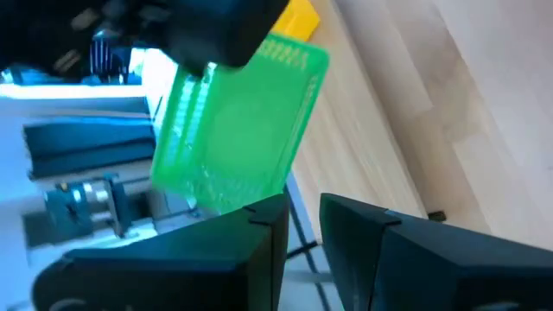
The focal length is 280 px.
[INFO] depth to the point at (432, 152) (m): 0.34
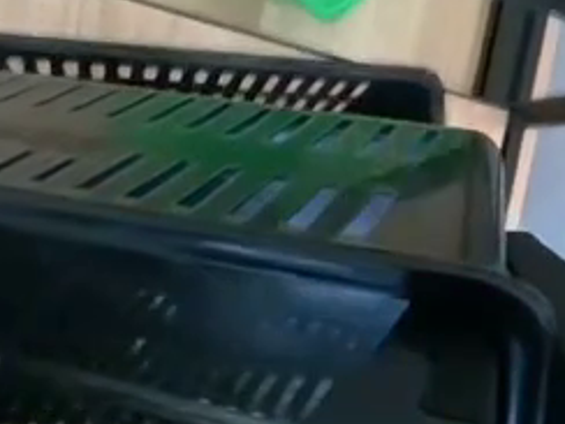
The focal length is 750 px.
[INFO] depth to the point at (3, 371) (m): 0.20
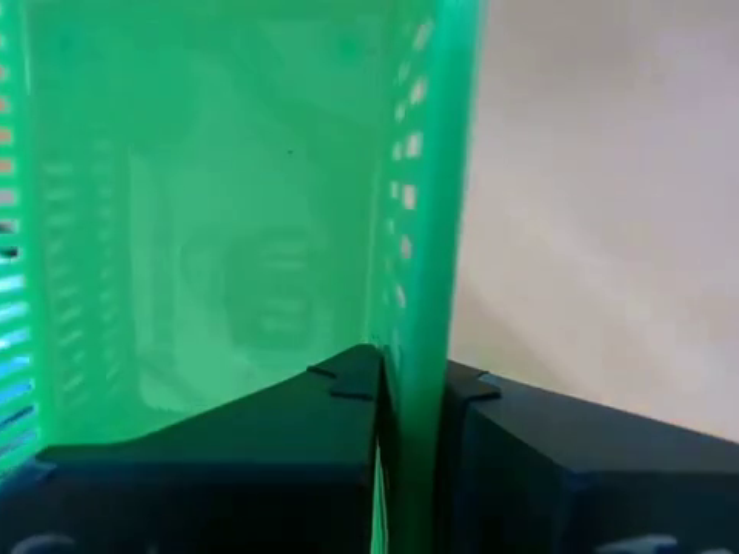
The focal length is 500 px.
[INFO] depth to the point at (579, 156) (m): 0.23
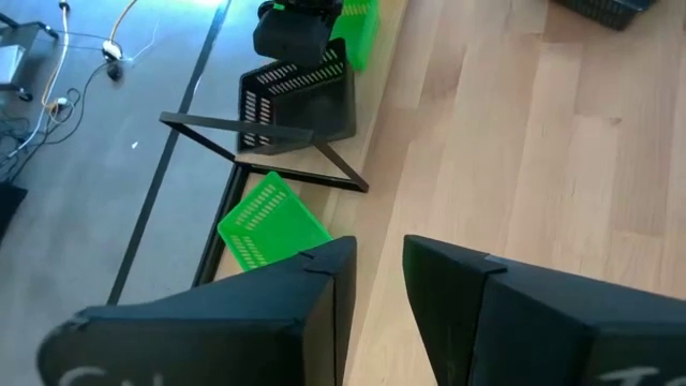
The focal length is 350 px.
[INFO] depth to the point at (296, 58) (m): 0.32
